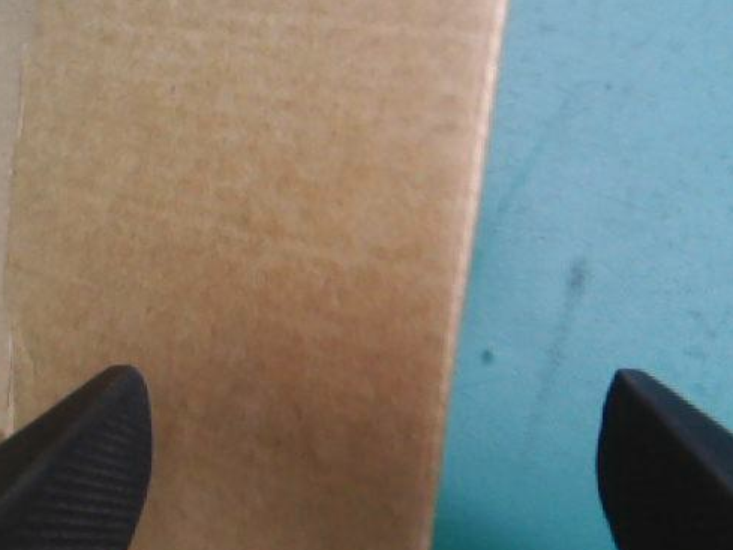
- point 717,369 camera range: 241 mm
- estimated depth of point 0,147: 220 mm
- more distant of point 520,209 / point 642,487: point 520,209
- nearer item, point 729,95 vs point 612,448: point 612,448
